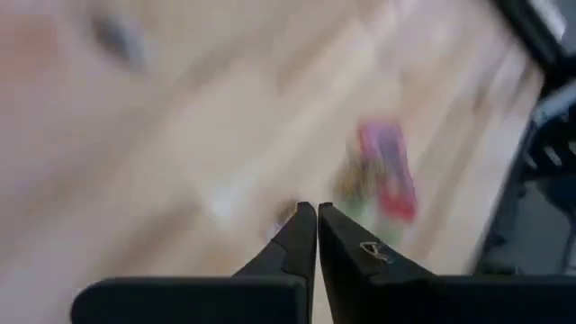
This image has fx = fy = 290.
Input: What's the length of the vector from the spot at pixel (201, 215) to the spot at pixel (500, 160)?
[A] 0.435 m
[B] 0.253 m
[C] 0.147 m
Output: A
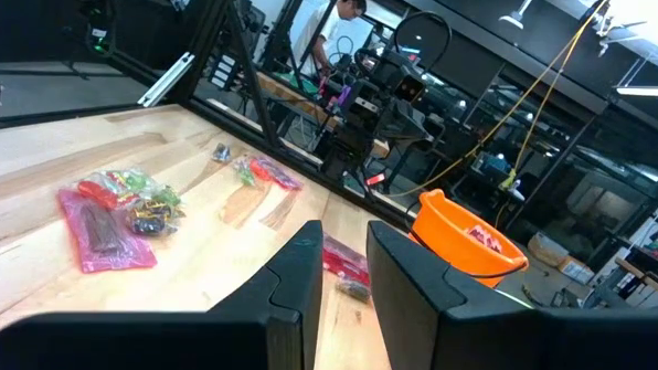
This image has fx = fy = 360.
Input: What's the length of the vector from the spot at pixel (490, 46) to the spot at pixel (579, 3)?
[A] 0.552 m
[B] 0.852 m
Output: B
